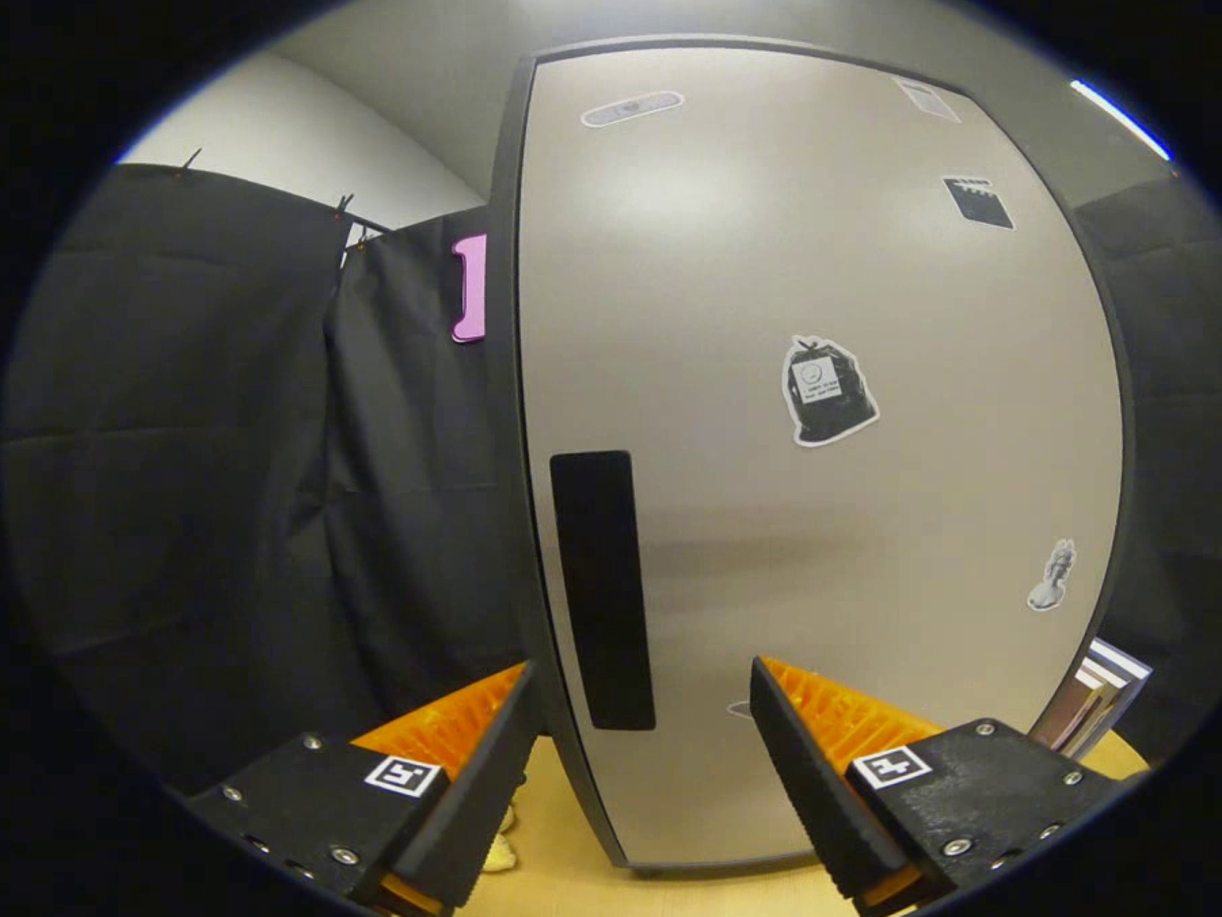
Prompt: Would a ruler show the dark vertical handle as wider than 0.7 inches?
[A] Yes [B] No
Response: [A] Yes

